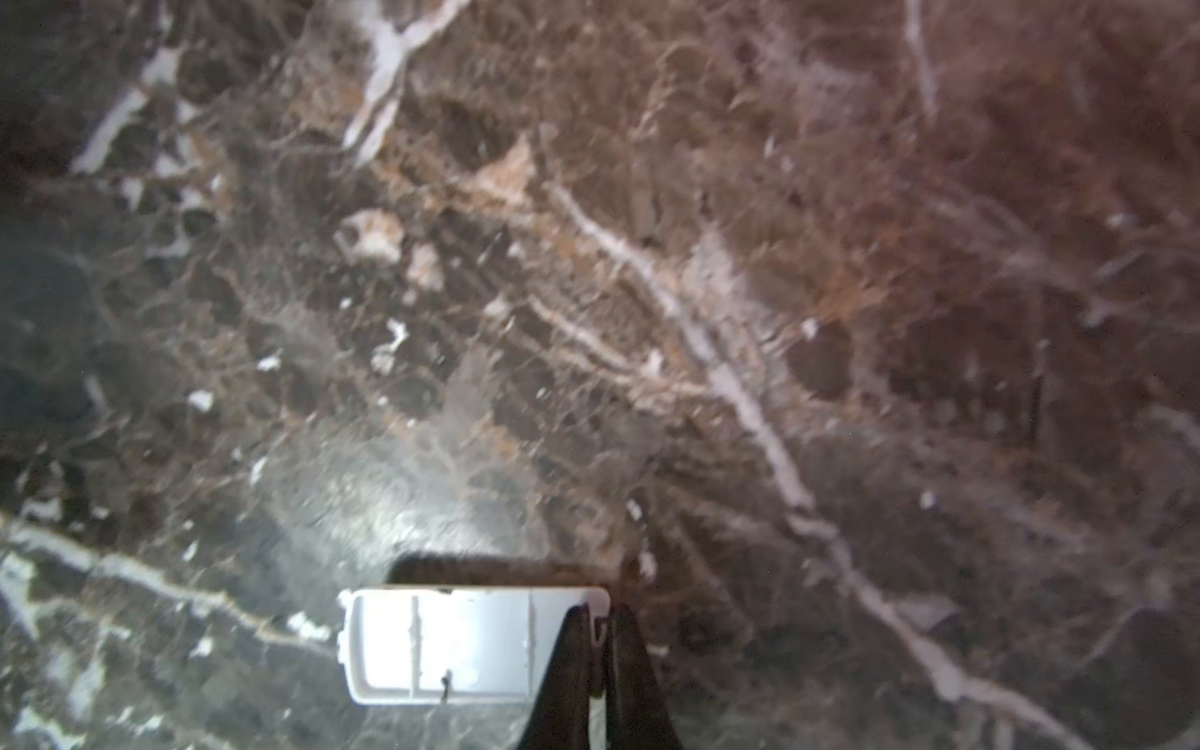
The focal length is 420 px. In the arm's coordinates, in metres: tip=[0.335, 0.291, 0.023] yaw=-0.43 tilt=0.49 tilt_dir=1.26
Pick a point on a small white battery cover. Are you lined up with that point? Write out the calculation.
Small white battery cover: at (447, 645)
Where the gripper would land: (593, 610)
Error right in the picture ≈ -0.036 m
Error up in the picture ≈ -0.009 m
Picture right, in the arm's axes = (cos(yaw), sin(yaw)) = (cos(-0.43), sin(-0.43)) = (0.909, -0.417)
Picture up, in the arm's axes = (-sin(yaw), cos(yaw)) = (0.417, 0.909)
Move = error right · picture right + error up · picture up = -0.036 · (0.909, -0.417) + (-0.009) · (0.417, 0.909) = (-0.036, 0.007) m
Goal = tip + move = (0.335, 0.291) + (-0.036, 0.007) = (0.299, 0.298) m
Distance to move = √((-0.036)² + 0.007²) = 0.037 m
Lined up (within 0.02 m)? 0.037 ≥ 0.02, so no
